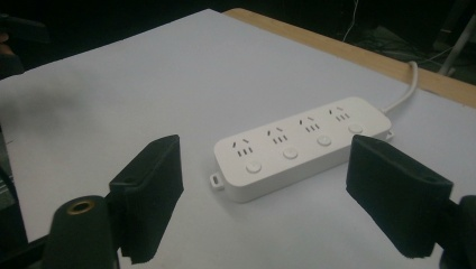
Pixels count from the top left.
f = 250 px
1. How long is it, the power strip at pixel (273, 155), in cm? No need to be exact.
21 centimetres
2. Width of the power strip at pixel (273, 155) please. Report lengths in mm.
71 millimetres
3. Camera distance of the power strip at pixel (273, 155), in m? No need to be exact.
0.25 metres
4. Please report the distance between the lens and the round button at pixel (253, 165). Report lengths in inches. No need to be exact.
10 inches
